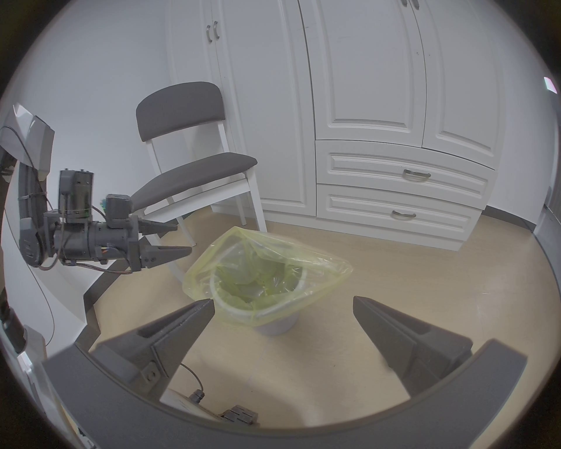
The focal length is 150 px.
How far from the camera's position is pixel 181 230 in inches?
38.19

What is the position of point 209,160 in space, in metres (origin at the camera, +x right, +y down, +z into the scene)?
(-0.251, -0.229, 0.486)

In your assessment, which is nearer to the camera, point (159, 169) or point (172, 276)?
point (159, 169)

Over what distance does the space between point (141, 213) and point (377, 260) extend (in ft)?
2.749

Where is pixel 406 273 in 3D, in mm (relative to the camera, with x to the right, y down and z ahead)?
(515, 195, 493)

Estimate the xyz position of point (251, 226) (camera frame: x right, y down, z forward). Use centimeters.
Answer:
(-17.4, 0.8, 89.6)

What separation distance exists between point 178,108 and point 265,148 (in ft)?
1.400

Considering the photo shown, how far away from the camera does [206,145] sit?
2.424 feet

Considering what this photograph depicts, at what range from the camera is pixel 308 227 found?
0.816 m

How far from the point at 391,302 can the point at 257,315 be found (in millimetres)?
472

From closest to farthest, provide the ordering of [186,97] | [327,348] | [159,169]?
[327,348] → [186,97] → [159,169]

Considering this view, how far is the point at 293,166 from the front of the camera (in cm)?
63.7

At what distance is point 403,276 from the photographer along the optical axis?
1.593 ft

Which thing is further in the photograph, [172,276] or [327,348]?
[172,276]

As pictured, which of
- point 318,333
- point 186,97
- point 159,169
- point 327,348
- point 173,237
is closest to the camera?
point 327,348

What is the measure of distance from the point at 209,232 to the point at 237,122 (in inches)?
25.41

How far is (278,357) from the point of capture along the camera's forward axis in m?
0.350

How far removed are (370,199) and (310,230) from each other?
0.341 m

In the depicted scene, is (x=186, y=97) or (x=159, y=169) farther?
(x=159, y=169)

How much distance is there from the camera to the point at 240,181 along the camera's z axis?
16.42 inches

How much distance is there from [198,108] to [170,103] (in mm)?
126

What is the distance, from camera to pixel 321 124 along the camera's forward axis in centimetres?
48.7

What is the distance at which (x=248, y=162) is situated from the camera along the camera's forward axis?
38.5cm
